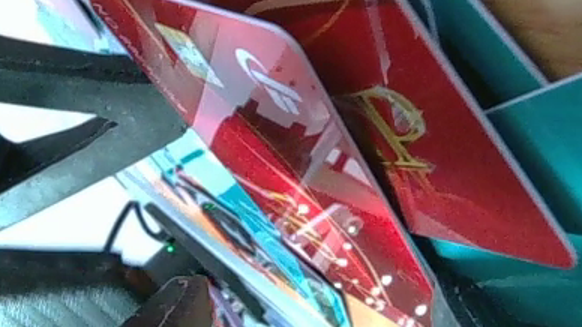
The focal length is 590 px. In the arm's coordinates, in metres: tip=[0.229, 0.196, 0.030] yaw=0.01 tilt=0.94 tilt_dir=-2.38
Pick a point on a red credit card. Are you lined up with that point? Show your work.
Red credit card: pixel (237, 78)
Going straight down, the gripper lands at: (373, 253)
Error right in the picture ≈ -0.025 m
Error up in the picture ≈ 0.032 m
Picture right, in the arm's axes = (cos(yaw), sin(yaw)) = (cos(0.01), sin(0.01)) = (1.000, 0.010)
Picture up, in the arm's axes = (-sin(yaw), cos(yaw)) = (-0.010, 1.000)
Move = error right × picture right + error up × picture up = -0.025 × (1.000, 0.010) + 0.032 × (-0.010, 1.000) = (-0.025, 0.032) m
New position = tip + move = (0.229, 0.196) + (-0.025, 0.032) = (0.204, 0.228) m
Length of the move = √((-0.025)² + 0.032²) = 0.041 m
Lined up (within 0.02 m)? 0.041 ≥ 0.02, so no
